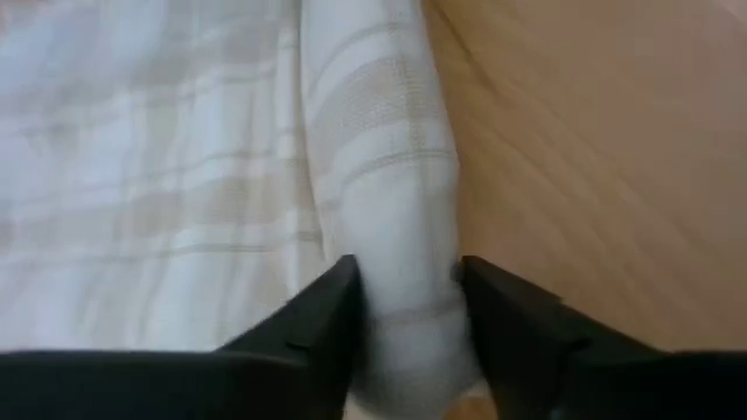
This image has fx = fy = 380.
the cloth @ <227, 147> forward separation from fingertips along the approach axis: 6.4 cm
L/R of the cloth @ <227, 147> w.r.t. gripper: left
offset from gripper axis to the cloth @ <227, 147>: 7.4 cm left, 2.7 cm up
